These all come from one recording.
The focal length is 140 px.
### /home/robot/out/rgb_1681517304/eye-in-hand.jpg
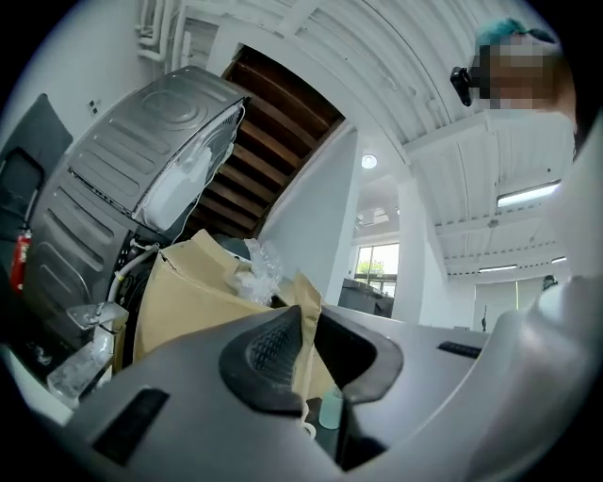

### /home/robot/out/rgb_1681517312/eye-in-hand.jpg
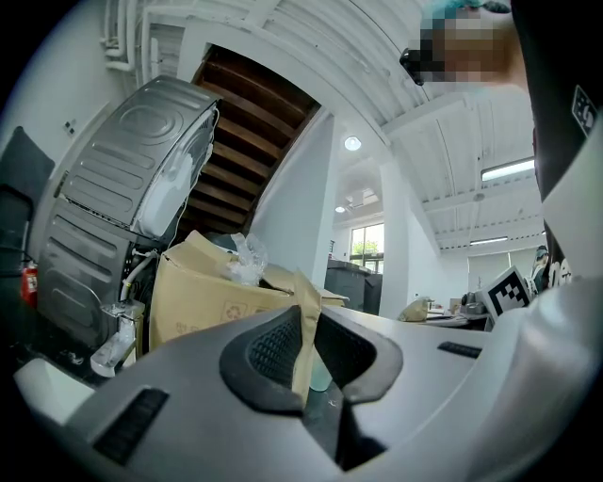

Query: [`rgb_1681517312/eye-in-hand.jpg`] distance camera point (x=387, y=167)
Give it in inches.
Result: approximately 58.6 in
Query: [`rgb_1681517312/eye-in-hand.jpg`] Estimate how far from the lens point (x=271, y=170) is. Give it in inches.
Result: approximately 62.2 in
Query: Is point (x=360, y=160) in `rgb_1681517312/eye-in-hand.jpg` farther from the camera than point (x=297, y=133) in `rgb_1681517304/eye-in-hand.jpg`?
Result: yep
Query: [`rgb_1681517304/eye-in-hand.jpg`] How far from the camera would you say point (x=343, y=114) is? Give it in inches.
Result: approximately 41.7 in
